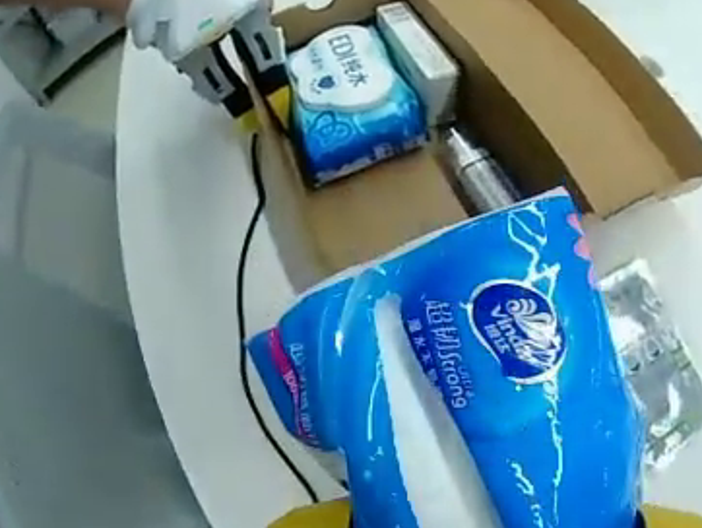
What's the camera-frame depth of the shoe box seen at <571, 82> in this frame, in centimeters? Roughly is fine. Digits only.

28

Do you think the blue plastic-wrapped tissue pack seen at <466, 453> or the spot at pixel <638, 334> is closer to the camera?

blue plastic-wrapped tissue pack seen at <466, 453>

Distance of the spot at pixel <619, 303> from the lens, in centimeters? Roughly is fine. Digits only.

26

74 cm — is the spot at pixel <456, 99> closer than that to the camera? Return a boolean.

True

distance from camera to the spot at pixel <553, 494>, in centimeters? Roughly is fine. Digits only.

6

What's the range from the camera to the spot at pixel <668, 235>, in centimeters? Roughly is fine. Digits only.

27

